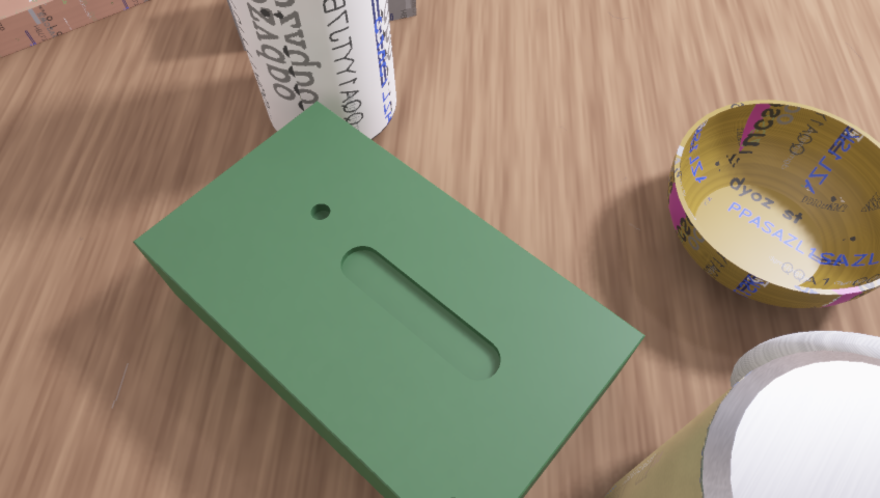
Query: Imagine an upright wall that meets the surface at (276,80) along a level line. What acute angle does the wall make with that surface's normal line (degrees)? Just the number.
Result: 90
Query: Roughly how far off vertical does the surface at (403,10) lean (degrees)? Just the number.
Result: 0
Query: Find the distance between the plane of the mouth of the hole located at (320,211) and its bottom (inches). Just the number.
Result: 0.2
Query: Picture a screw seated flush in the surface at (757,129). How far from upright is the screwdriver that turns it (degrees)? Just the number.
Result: 73
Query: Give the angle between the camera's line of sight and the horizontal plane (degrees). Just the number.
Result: 60
